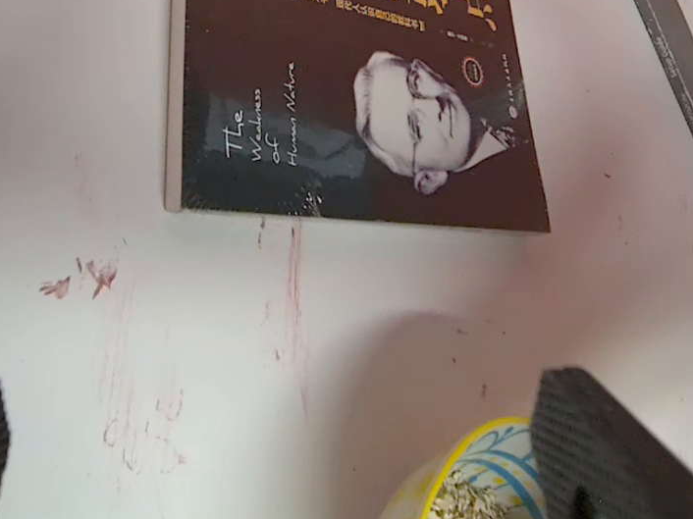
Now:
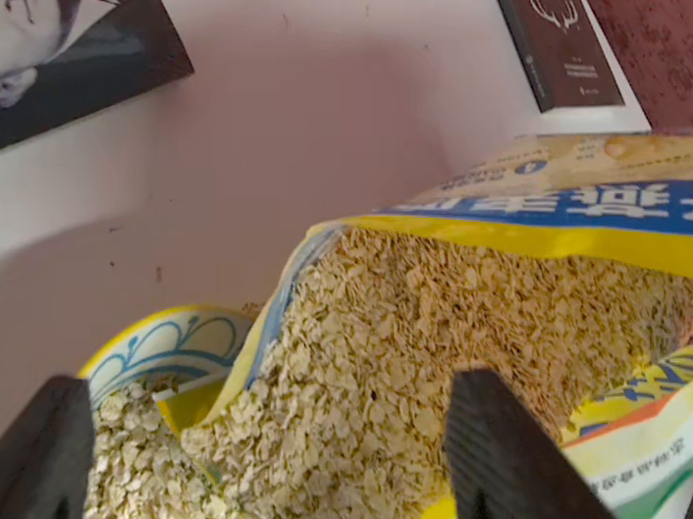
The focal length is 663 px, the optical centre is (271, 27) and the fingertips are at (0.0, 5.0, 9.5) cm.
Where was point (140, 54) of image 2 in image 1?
[515, 197]
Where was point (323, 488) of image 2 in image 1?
out of view
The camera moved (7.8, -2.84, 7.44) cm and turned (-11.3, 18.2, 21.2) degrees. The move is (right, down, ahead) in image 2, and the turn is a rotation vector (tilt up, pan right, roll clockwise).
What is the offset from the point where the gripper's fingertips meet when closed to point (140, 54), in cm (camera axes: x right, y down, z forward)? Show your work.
Match in image 1: (515, 197)
Lens distortion: small
Corrected for the turn = (515, 197) rotated by (11.3, -18.2, -21.2) degrees = (313, 4)
Disparity in x = 313 − 140 = 173 px
Pixels from centre = 313 − 271 = 42 px
Depth = (focal length × move right − pixels from centre × move ahead) ÷ disparity = (663 × 7.8 − 42 × 7.44) ÷ 173 = (5171.4 − 312.48) ÷ 173 = 4858.92 ÷ 173 = 28.1 cm
Right of the camera = (x − centre x) × depth ÷ focal length = (140 − 271) × 28.1 ÷ 663 = -5.6 cm
Down from the camera = (y − centre y) × depth ÷ focal length = (54 − 27) × 28.1 ÷ 663 = 1.1 cm
From the fingertips = (right, down, depth) − fingertips = (-5.6, 1.1, 28.1) − (0.0, 5.0, 9.5) = (-5.6, -3.9, 18.6) cm
Is that point where the fingertips would close? no
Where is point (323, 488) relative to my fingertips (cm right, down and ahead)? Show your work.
Match in image 1: out of view, so can't triangulate
Depth ≈ 17.3 cm
Right of the camera ≈ 1.4 cm
Down from the camera ≈ 11.3 cm
From the fingertips = (right, down, depth) − fingertips = (1.4, 11.3, 17.3) − (0.0, 5.0, 9.5) = (1.4, 6.3, 7.8) cm
Is that point where the fingertips would close? no
